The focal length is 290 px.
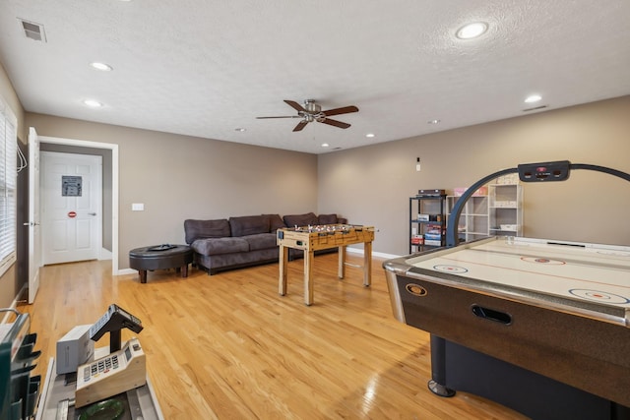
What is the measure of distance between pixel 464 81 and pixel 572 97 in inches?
65.3

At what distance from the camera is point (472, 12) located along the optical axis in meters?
1.95

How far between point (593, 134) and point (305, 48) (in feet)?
13.0

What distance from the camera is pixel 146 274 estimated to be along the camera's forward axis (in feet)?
14.1

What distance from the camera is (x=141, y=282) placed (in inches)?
166

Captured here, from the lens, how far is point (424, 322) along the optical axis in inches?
57.6

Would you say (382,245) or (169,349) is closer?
(169,349)

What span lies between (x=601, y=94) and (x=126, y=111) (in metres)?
6.10

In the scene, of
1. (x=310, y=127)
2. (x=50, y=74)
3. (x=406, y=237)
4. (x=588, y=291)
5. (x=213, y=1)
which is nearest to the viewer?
(x=588, y=291)

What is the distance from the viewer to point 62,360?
4.44 feet

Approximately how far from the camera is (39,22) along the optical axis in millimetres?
2035

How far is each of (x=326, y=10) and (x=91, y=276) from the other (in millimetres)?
5171

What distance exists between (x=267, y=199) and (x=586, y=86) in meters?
5.53

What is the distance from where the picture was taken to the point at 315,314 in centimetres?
307

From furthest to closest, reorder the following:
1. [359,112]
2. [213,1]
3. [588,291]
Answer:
[359,112] → [213,1] → [588,291]

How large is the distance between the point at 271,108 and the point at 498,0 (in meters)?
2.73

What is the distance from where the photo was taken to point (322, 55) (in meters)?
2.52

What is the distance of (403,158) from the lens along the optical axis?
5.85m

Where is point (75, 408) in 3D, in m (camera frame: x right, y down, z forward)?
(-0.99, 0.82, 1.18)

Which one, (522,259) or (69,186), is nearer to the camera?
(522,259)

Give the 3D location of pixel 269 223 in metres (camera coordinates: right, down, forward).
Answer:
(-1.00, 0.30, 6.23)

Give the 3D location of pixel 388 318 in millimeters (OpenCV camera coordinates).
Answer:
(761, 1124, 2965)

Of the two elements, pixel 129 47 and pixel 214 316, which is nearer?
pixel 129 47
